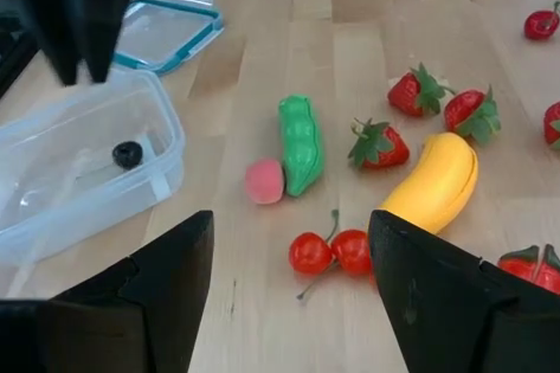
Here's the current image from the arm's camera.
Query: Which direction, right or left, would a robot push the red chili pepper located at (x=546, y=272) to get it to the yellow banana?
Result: Left
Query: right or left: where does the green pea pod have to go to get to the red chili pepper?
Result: Right
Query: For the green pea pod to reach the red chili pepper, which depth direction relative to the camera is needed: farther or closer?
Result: Closer
